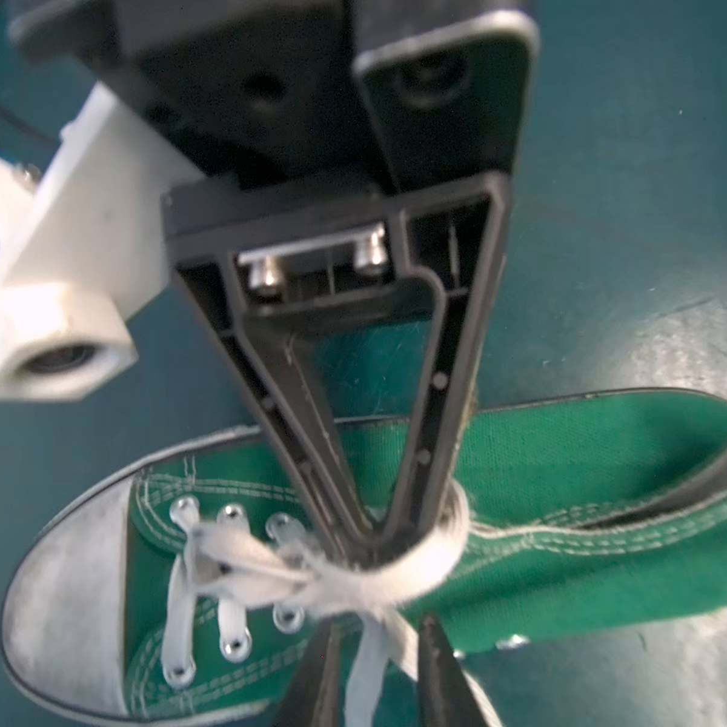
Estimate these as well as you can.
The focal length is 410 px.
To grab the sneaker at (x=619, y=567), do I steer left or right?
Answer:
Right, as far as I can tell.
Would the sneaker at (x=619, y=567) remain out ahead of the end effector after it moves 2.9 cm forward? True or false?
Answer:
False.
